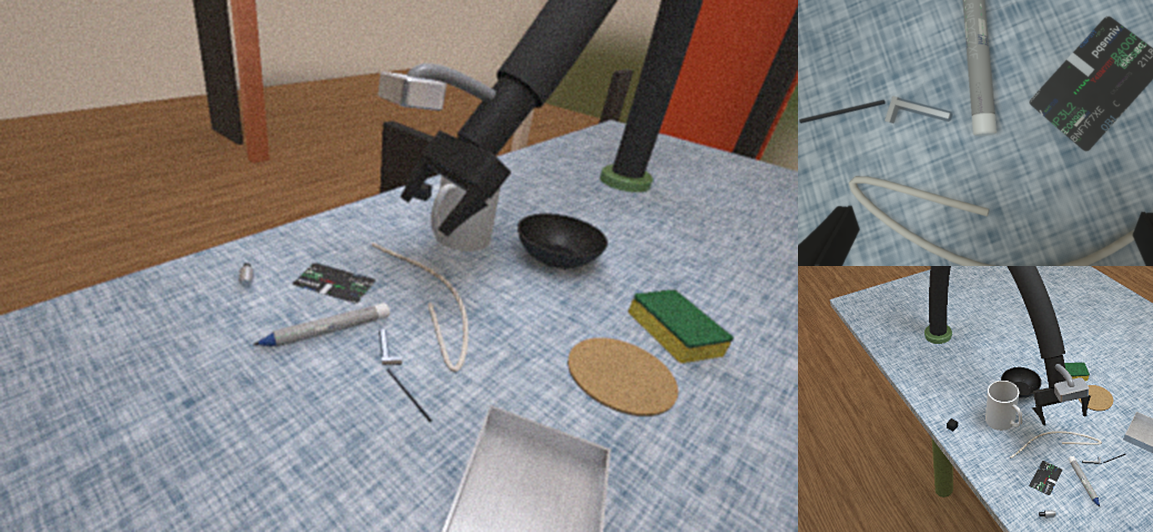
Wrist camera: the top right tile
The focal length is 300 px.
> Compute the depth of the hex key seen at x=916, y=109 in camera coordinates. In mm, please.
It's about 224 mm away.
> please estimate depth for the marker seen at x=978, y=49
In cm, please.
It's about 21.1 cm away.
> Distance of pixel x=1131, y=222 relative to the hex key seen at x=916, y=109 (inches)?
Close to 6.5 in.
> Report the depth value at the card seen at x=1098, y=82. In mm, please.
I'd say 207 mm.
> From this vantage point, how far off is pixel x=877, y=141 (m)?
Close to 0.235 m.
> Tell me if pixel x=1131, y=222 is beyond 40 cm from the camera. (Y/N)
N
